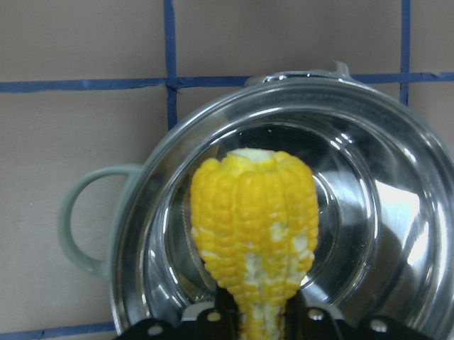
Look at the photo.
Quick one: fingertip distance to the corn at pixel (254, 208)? About 5.9 cm.
